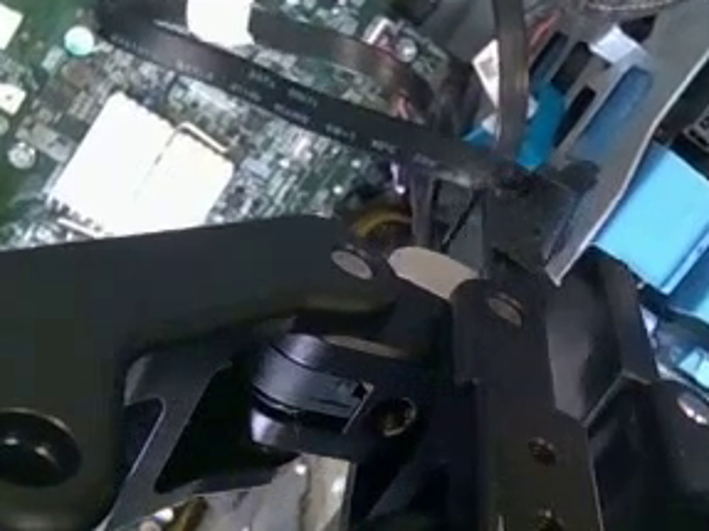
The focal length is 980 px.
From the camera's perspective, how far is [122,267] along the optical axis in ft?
0.32

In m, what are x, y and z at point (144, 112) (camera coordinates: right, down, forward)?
(-0.065, -0.048, 0.324)

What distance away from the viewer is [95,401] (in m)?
0.08

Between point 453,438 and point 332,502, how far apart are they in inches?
7.27

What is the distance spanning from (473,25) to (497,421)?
264 mm

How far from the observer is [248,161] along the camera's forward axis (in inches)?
13.28

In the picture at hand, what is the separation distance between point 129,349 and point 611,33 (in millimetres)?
195

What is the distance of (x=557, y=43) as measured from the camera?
268mm

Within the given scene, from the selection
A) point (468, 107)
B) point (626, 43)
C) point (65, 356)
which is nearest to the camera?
point (65, 356)

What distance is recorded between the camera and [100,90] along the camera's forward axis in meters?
0.33

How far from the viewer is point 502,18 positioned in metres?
0.23

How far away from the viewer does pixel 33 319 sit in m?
0.08

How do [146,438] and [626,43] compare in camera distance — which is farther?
[626,43]

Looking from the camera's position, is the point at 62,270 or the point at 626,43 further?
the point at 626,43

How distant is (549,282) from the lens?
0.14 metres

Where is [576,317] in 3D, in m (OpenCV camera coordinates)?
(0.033, 0.008, 0.144)

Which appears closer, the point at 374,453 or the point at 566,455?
the point at 566,455

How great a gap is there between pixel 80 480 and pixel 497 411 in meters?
0.04

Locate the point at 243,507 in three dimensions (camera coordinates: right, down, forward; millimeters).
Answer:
(-36, 81, 332)

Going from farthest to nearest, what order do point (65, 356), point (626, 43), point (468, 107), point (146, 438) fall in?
point (468, 107), point (626, 43), point (146, 438), point (65, 356)

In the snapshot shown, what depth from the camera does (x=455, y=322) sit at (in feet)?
0.38

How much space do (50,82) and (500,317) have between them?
0.24m

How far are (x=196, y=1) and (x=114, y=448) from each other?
159mm
